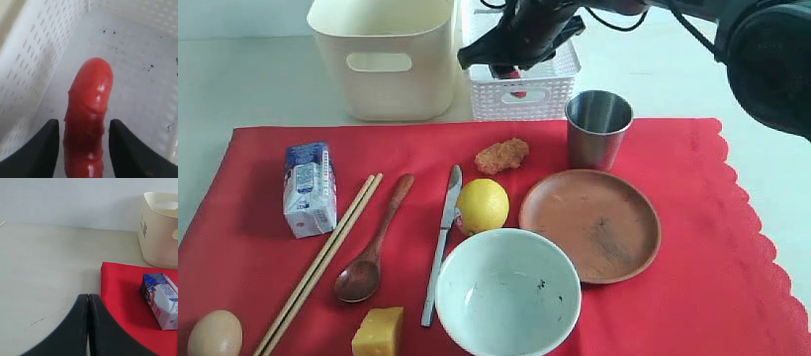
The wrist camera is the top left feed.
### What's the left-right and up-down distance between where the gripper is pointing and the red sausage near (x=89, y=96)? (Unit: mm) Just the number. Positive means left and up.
[-2, 31]

